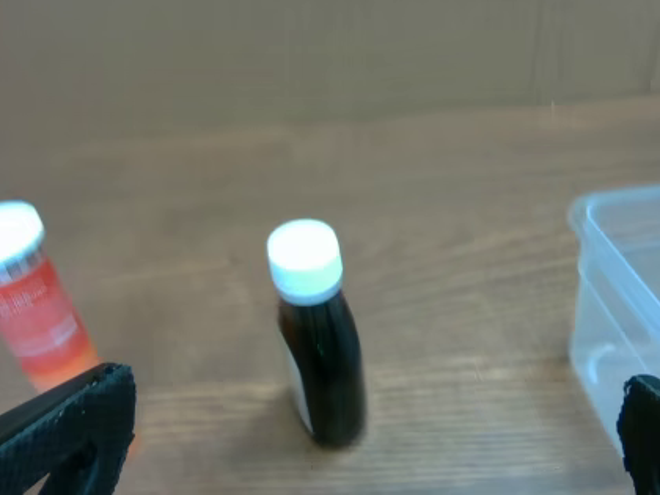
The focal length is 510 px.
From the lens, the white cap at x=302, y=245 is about 210 mm away.
